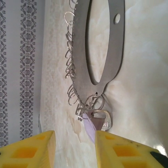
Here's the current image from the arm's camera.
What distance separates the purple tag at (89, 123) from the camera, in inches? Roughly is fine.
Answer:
5 inches.
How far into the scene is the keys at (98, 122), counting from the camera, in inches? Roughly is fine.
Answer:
5 inches.
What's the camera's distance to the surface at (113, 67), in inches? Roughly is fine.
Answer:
5 inches.
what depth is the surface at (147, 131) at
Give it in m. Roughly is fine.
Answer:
0.09 metres.
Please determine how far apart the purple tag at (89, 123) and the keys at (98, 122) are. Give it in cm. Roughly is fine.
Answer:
1 centimetre.
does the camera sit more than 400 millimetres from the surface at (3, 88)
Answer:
Yes.
